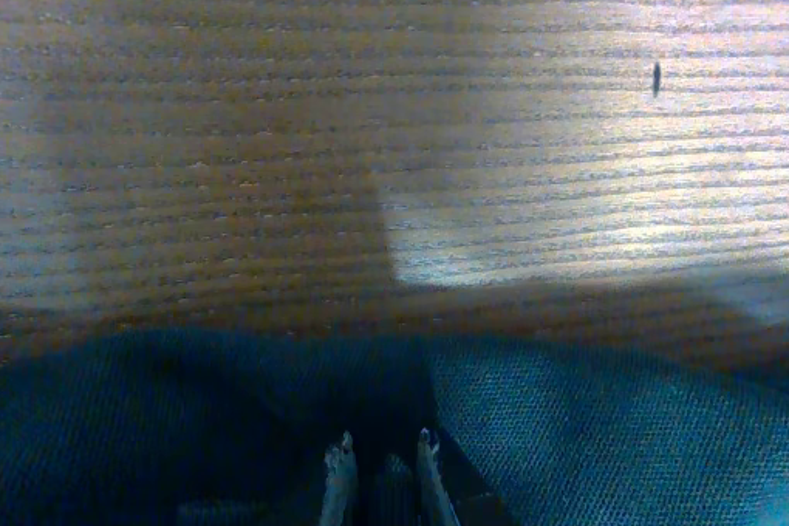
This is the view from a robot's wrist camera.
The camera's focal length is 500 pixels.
lateral correction for the garment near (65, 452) = left: 5 cm
